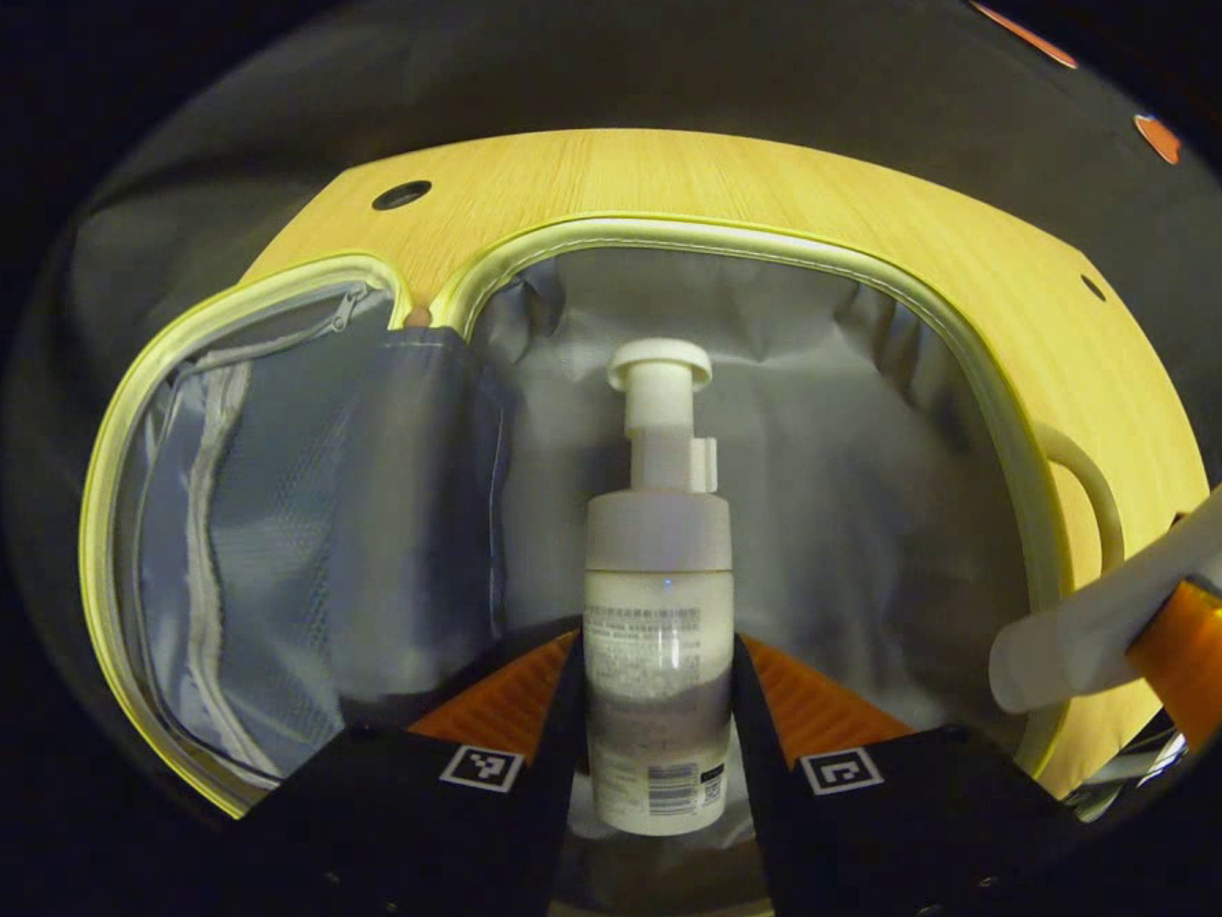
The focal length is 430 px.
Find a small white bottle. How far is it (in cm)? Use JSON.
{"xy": [657, 620], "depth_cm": 10.0}
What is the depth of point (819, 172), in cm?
35.2
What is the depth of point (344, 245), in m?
0.231
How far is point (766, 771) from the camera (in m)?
0.068
